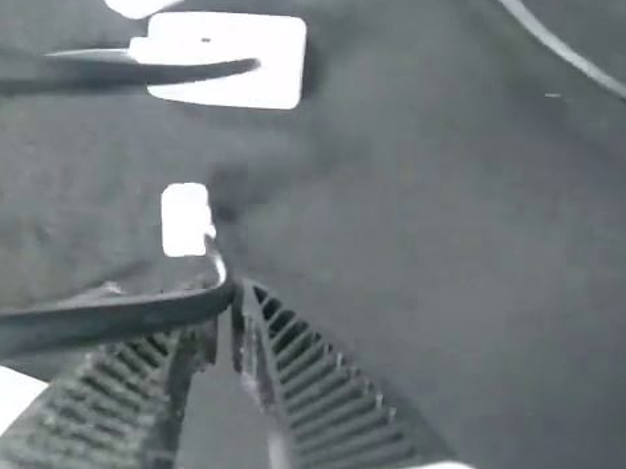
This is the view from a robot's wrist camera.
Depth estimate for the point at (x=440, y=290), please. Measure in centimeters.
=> 24 centimeters
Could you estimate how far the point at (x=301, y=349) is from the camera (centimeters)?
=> 11 centimeters
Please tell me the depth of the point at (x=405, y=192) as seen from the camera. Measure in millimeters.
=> 227 millimeters
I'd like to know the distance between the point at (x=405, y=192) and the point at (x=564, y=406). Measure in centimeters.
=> 11 centimeters
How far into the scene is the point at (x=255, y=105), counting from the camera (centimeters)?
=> 21 centimeters
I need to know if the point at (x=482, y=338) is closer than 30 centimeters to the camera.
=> Yes
